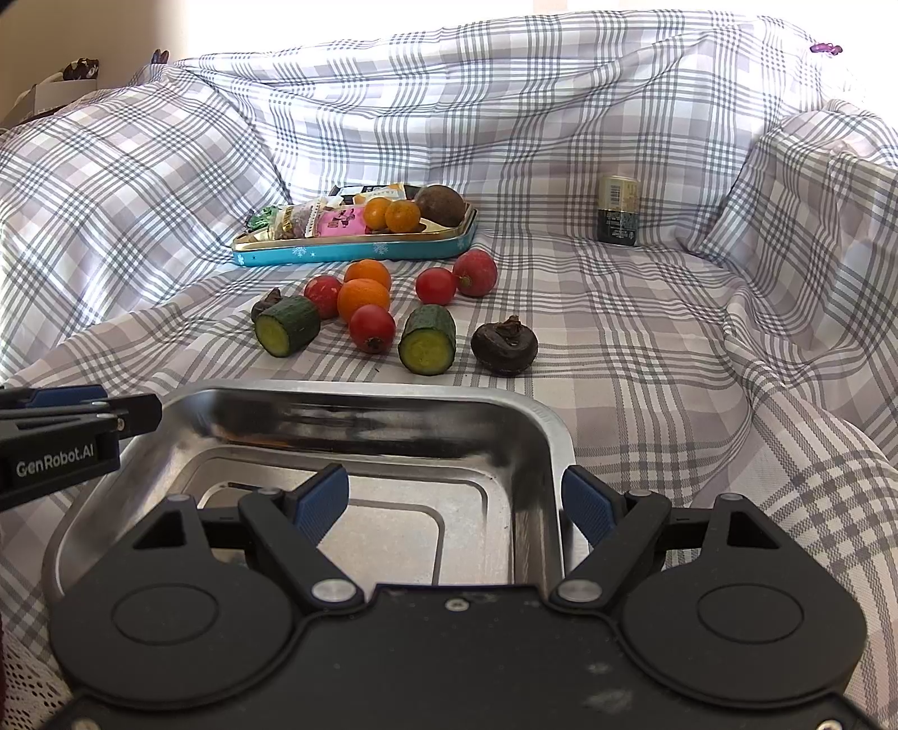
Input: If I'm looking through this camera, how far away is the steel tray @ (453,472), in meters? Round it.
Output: The depth is 0.21 meters.
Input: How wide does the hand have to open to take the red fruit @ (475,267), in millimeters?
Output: Maybe 35 millimeters.
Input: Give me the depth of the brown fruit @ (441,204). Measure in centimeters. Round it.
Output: About 45 centimeters.
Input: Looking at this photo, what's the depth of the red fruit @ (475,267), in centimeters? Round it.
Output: It's 34 centimeters away.
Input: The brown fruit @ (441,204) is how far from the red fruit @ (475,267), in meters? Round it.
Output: Straight line: 0.15 meters.
